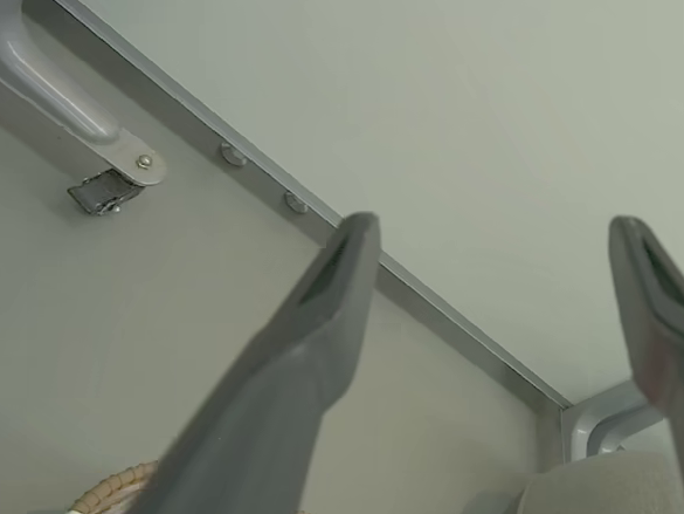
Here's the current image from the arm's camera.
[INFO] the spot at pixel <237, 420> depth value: 7.2 centimetres
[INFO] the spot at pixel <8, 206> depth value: 59.3 centimetres
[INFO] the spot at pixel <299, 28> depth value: 59.6 centimetres
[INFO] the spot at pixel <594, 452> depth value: 90.6 centimetres
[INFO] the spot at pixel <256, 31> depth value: 61.1 centimetres
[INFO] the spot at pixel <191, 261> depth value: 68.8 centimetres
